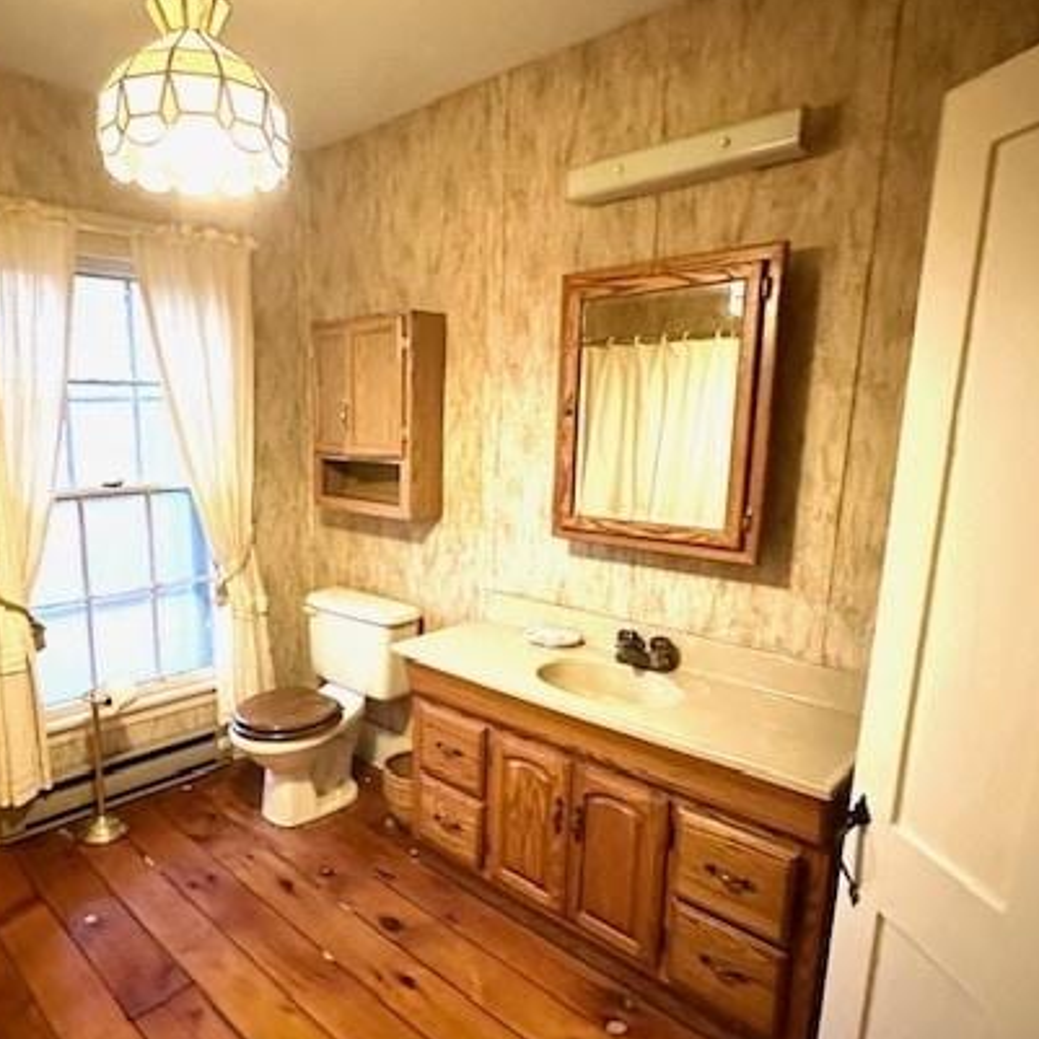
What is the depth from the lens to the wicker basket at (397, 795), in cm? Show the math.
Edges: (403, 751), (407, 831)
Actual size parallel to the image plane ≈ 30.9 cm
Size in the image = √((407 - 403)² + (831 - 751)²) = 80 px
Focal length ≈ 770 px
Depth = focal length · actual size / size in the image = 770 · 30.9 / 80 = 297.4 cm
